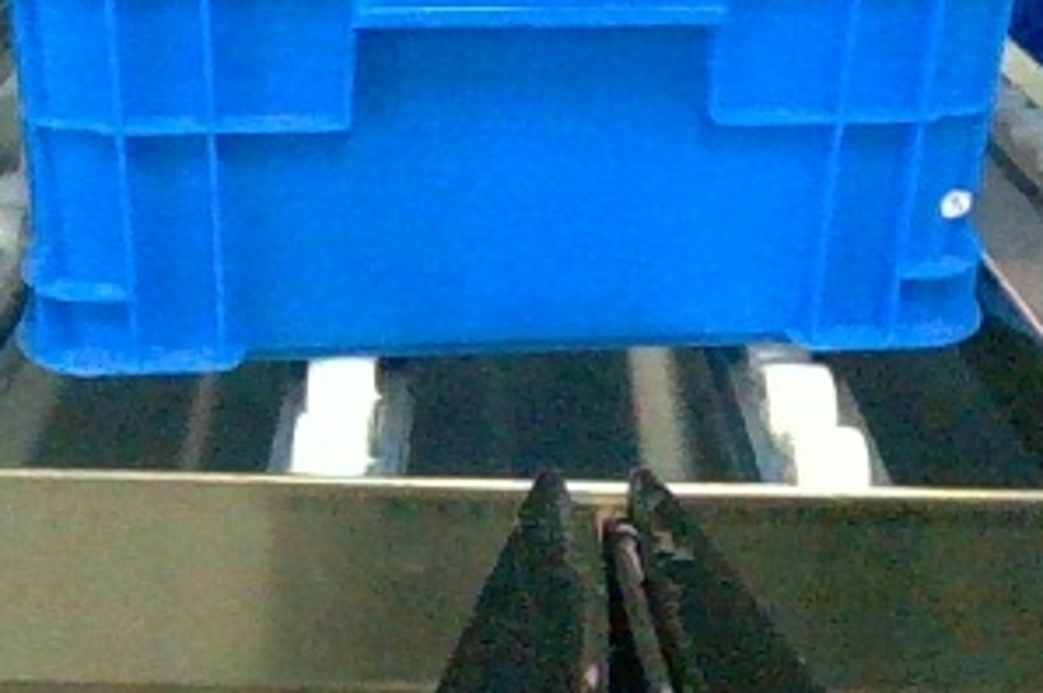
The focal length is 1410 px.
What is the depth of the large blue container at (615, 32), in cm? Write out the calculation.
Actual size ≈ 28.7 cm
Endpoints: (19, 53), (1005, 19)
Apparent size = √((1005 - 19)² + (53 - 19)²) = 987 px
Distance from the camera = focal length × actual size / apparent size = 1410 × 28.7 / 987 = 41.0 cm
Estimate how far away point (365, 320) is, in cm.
43.9
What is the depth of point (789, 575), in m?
0.365
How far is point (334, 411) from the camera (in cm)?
42.1
